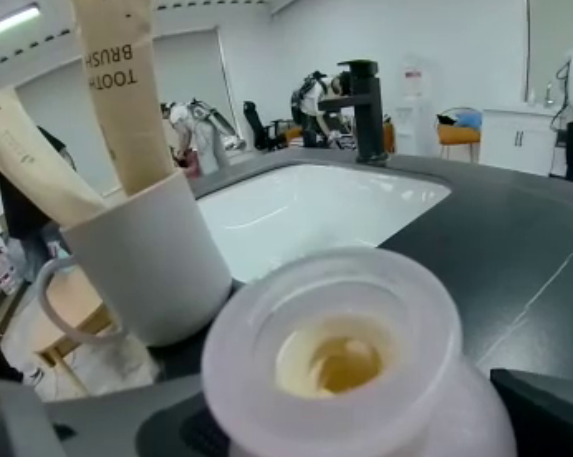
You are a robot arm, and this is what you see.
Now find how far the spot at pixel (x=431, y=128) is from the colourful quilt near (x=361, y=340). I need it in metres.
Not in this picture

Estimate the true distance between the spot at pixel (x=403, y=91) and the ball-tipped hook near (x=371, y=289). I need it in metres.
No ball-tipped hook in this image

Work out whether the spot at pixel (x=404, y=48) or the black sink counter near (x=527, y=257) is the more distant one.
spot at pixel (x=404, y=48)

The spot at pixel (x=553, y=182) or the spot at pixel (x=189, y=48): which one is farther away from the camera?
spot at pixel (x=189, y=48)

